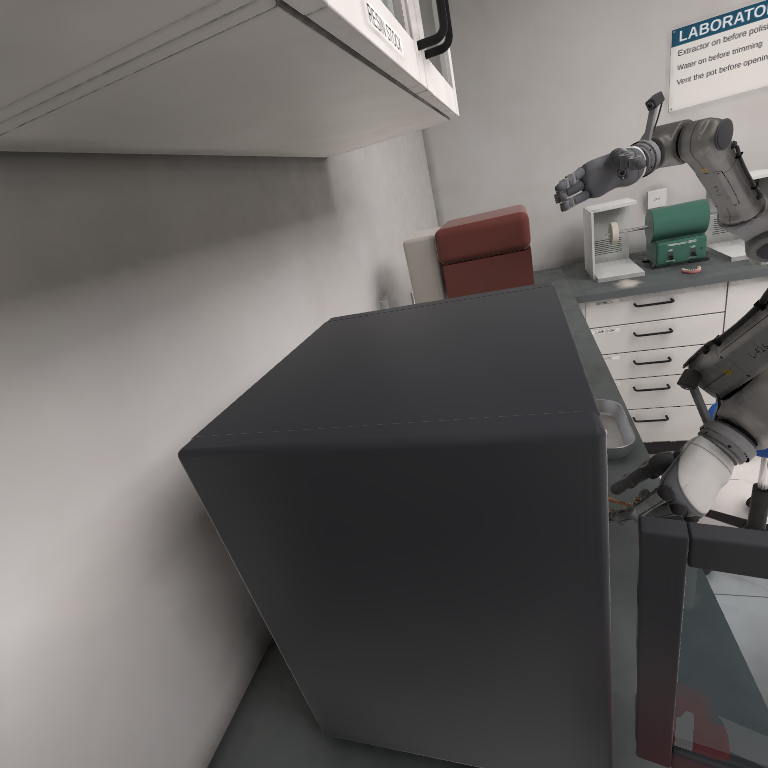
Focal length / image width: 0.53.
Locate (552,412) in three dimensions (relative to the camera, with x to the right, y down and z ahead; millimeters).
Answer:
(104, 18, 258)

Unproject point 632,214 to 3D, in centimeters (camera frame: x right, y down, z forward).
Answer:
(123.0, -83.9, 207.1)

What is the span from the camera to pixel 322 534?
1.080 ft

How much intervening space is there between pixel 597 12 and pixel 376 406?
2.34 metres

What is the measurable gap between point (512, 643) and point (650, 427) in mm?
1973

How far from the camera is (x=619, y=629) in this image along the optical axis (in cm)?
53.5

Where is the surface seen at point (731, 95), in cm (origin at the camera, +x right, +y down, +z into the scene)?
(147.9, -122.8, 178.2)

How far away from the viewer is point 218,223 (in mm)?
619

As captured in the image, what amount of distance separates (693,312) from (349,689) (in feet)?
6.19

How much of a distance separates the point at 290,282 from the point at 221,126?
0.35 m

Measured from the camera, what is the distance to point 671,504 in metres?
0.54

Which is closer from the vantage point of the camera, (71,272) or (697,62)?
(71,272)

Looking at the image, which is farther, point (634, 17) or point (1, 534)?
point (634, 17)

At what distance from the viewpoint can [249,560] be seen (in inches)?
14.61

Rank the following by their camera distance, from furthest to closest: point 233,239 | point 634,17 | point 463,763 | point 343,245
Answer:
point 634,17, point 343,245, point 233,239, point 463,763

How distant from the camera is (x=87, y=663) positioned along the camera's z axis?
0.39m

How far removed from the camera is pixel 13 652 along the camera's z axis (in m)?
0.34

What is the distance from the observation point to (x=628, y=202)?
1.79 meters

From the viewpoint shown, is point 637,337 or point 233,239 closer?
point 233,239

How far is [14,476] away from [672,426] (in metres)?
2.26

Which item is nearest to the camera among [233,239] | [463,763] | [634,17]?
[463,763]

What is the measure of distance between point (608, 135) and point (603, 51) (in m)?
0.33

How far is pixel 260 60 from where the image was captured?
0.30m
